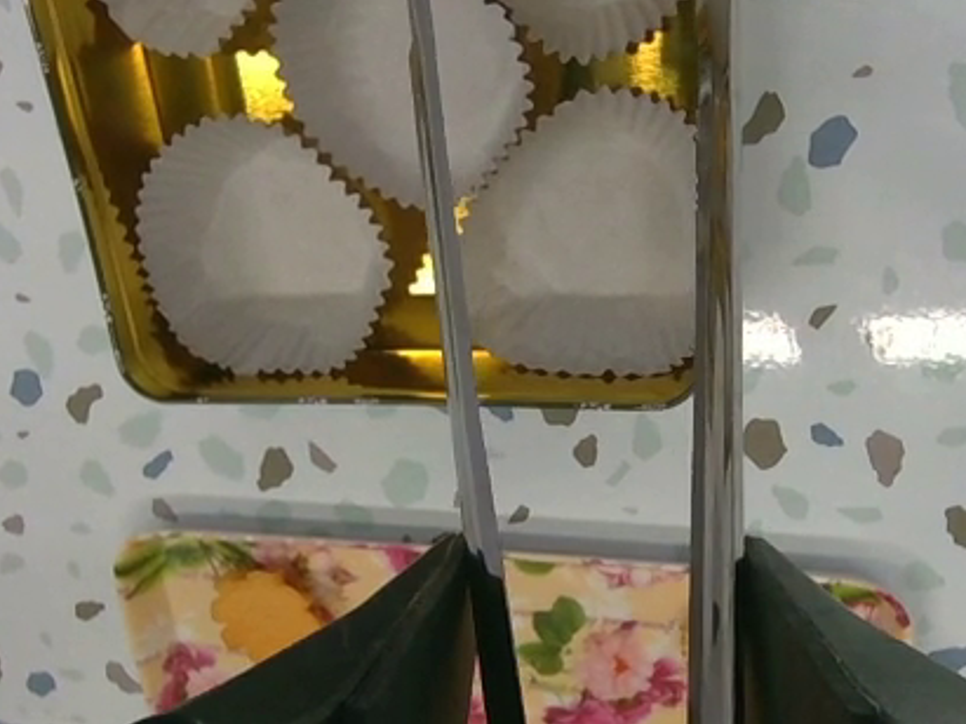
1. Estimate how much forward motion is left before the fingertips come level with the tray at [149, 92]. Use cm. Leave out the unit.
15.7
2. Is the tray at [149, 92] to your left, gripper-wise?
yes
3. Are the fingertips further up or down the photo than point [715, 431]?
down
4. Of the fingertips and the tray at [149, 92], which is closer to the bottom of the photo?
the fingertips
